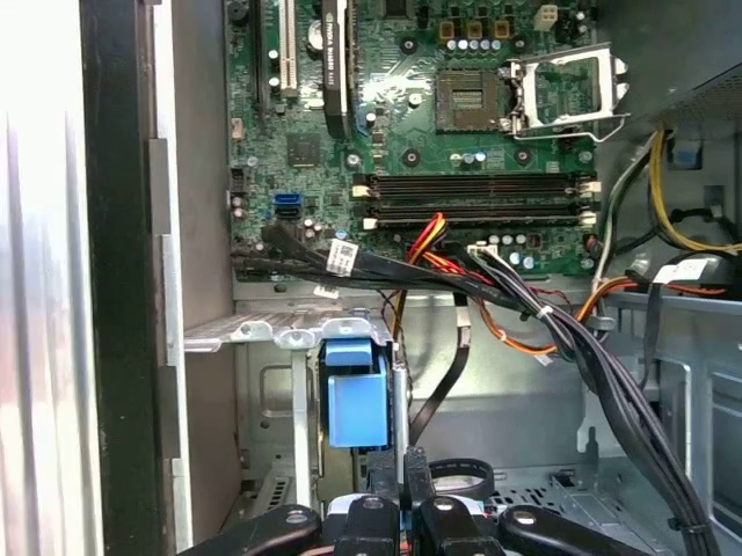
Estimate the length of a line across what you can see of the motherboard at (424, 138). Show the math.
Real size ≈ 24.2 cm
Endpoints: (228, 138), (593, 138)
Size in pixels = 593 − 228 = 365 px
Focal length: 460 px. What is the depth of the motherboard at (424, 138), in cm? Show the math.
Depth = focal length × real size ÷ size in pixels = 460 × 24.2 ÷ 365 = 30.5 cm
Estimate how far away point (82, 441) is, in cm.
32.2
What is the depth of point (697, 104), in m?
0.251
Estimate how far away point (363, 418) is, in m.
0.168
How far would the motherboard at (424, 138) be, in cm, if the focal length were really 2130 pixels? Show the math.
Depth = focal length × real size ÷ size in pixels = 2130 × 24.2 ÷ 365 = 141.2 cm
